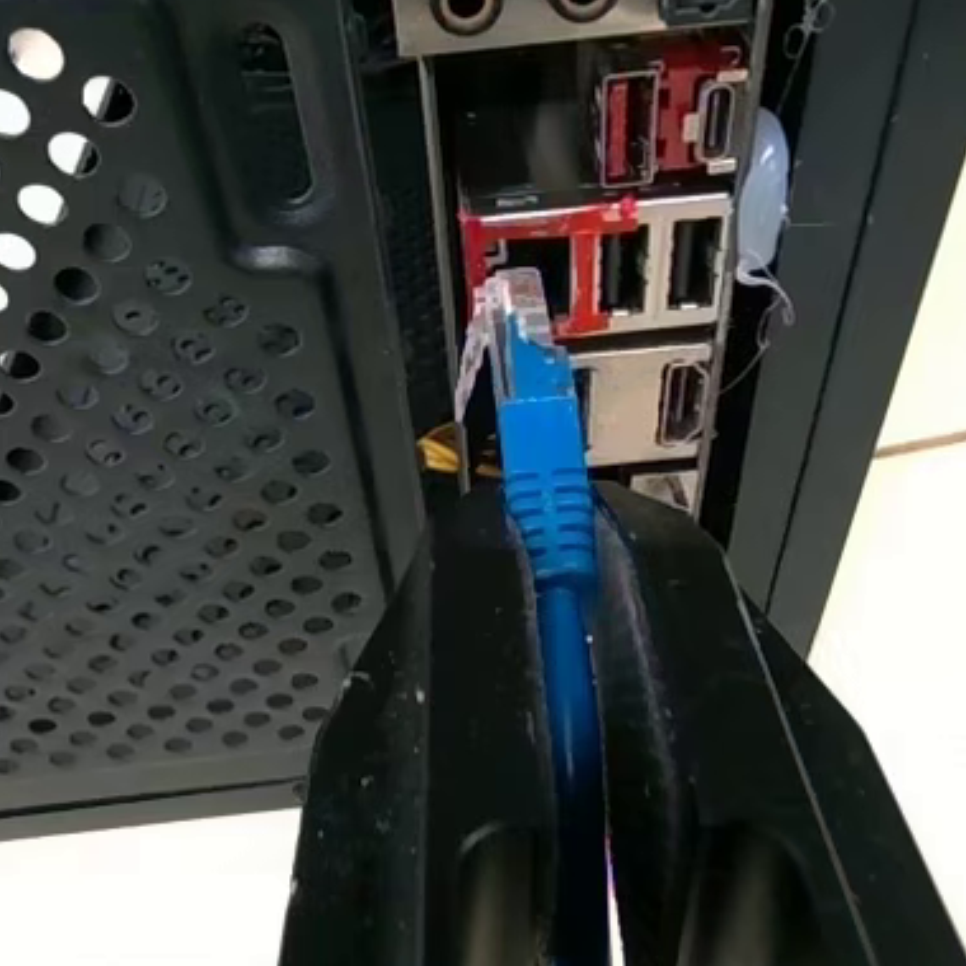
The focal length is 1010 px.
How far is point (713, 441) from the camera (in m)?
0.15
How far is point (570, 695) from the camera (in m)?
0.08
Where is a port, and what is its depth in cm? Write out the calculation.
Position in the image: (695, 242)
Opposite edges: (690, 305), (697, 219)
Apparent size = √((697 − 690)² + (305 − 219)²) = 86 px
Real size ≈ 1.2 cm
Depth = focal length × real size ÷ apparent size = 1010 × 1.2 ÷ 86 = 14.1 cm
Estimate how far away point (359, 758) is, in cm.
6.4
